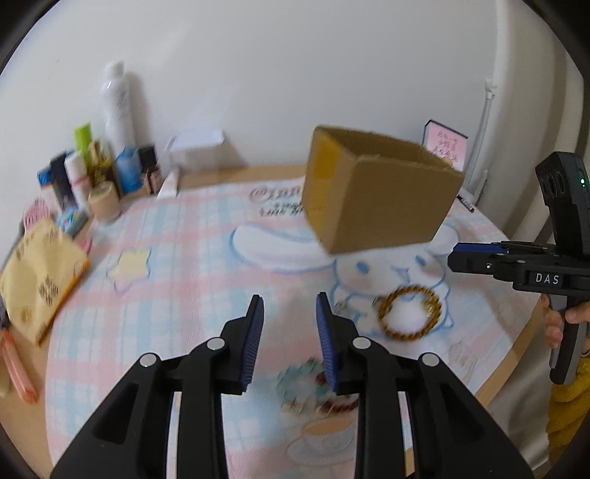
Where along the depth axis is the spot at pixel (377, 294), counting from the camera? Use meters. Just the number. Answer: 0.219
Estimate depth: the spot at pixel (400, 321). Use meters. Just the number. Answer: 0.194
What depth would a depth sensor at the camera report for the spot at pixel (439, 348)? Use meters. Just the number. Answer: 0.170
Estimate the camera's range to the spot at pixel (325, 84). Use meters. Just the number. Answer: 0.354
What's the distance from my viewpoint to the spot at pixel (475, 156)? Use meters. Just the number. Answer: 0.547
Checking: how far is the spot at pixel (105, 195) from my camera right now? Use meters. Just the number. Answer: 0.232
